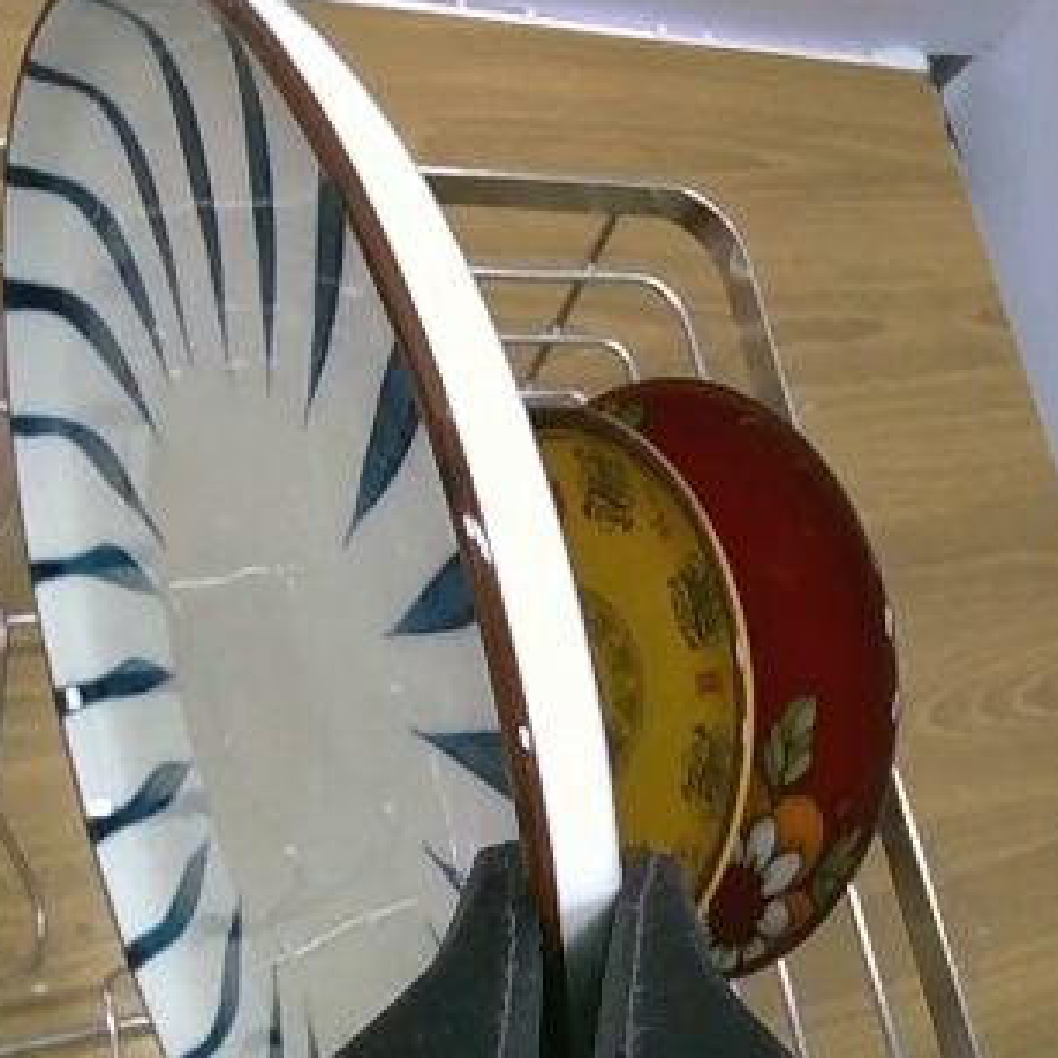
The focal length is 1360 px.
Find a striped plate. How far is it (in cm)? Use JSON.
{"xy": [312, 630], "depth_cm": 20.2}
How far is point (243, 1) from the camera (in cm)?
14.0
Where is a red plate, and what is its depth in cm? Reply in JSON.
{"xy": [783, 513], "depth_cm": 32.9}
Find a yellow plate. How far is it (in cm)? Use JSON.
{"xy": [658, 599], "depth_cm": 33.5}
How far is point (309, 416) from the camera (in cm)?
18.7
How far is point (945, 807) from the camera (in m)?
0.504
